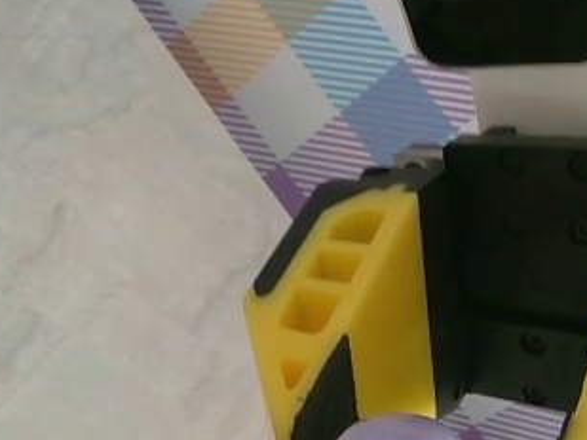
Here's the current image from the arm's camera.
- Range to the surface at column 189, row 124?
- That's 0.706 m.
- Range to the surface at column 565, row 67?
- That's 0.157 m.
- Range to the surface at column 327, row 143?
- That's 0.785 m.
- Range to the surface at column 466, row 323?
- That's 0.181 m.
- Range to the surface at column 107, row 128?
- That's 0.619 m.
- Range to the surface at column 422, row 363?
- That's 0.159 m.
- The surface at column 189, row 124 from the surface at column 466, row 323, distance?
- It comes to 0.554 m.
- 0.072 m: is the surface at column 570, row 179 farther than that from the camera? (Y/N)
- Y
